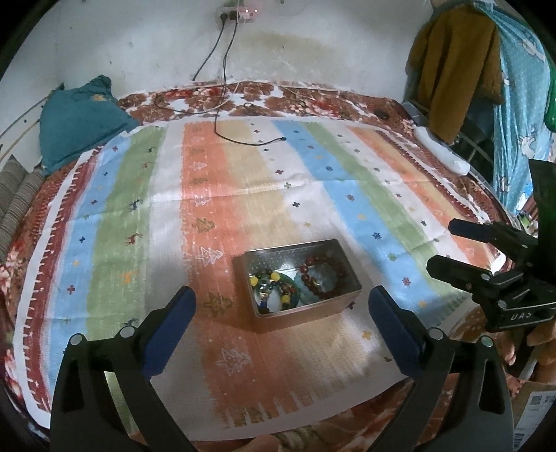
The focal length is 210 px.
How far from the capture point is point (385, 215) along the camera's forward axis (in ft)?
1.550

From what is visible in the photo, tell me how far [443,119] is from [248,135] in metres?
1.053

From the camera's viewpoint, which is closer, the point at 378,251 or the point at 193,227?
the point at 193,227

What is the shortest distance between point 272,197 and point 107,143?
0.589 meters

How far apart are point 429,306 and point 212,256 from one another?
398mm

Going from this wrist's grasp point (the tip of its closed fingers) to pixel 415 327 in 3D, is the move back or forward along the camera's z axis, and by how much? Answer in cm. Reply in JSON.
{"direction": "back", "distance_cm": 6.1}

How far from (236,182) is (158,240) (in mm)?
214

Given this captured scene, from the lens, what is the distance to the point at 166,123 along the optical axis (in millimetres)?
605

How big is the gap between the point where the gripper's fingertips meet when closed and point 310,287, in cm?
19.8

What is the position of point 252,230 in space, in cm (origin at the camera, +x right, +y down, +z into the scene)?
(-5.2, 0.1, 37.8)

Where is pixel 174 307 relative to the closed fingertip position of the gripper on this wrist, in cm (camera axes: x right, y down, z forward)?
(-5.1, 0.2, -4.3)

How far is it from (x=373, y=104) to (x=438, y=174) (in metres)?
0.592

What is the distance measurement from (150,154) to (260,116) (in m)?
0.439

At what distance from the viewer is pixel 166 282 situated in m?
0.276

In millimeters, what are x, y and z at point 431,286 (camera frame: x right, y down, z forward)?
(301, 114, 344)

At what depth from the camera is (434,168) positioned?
2.528ft

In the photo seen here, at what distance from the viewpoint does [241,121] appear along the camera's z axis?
0.672 metres

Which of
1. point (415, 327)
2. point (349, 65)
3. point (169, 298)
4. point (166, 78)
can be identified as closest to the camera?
point (415, 327)

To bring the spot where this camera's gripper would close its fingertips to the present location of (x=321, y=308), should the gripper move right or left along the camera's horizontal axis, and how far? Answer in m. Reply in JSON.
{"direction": "right", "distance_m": 0.050}

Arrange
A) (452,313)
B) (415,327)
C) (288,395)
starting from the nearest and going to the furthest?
(415,327) < (288,395) < (452,313)

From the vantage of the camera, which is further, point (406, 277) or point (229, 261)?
point (406, 277)

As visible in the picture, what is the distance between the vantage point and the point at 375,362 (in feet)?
0.771

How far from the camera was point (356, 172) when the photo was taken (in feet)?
1.873

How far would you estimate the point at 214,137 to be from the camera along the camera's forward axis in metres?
0.573

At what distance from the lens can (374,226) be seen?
1.444ft

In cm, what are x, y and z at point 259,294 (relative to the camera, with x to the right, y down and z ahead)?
(-3.2, 9.3, 29.4)

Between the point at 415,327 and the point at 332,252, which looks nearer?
the point at 415,327
